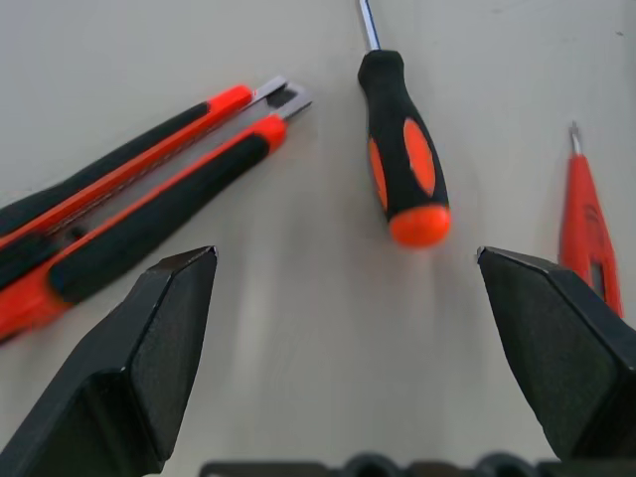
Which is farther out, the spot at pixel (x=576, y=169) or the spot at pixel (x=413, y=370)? spot at pixel (x=576, y=169)
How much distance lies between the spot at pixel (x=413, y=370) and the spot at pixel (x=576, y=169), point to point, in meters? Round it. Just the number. 0.11
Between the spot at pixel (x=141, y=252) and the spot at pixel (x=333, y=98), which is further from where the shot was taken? spot at pixel (x=333, y=98)
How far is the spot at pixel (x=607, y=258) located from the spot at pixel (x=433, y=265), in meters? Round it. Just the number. 0.07
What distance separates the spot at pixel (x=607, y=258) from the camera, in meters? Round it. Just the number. 0.15
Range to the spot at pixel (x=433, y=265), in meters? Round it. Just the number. 0.15
